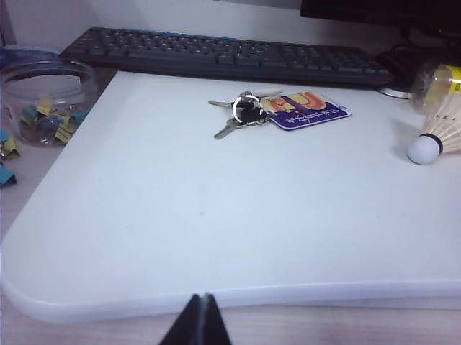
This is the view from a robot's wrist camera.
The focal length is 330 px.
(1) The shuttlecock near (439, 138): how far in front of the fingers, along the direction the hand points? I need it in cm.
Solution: About 23.0 centimetres, forward only.
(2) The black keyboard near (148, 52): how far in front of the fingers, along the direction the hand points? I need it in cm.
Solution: About 38.5 centimetres, forward only.
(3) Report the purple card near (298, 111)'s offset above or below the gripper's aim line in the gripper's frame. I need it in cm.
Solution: For the arm to point straight at the purple card near (298, 111), its up/down shift in gripper coordinates is 4.1 centimetres down.
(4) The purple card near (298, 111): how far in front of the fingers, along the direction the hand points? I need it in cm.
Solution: About 30.2 centimetres, forward only.
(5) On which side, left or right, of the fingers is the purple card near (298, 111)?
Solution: Going by the photo, right.
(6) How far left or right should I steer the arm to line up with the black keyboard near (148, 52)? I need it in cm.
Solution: Roughly 11.0 centimetres to the left for the black keyboard near (148, 52).
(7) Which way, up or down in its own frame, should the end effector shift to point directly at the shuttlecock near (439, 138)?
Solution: For pointing at the shuttlecock near (439, 138), the required vertical shift in the end effector's frame is down.
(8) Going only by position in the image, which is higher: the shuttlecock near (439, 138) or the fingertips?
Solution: The shuttlecock near (439, 138) is higher in the image.
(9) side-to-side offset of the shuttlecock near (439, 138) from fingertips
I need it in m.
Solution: It comes to 0.202 metres to the right.
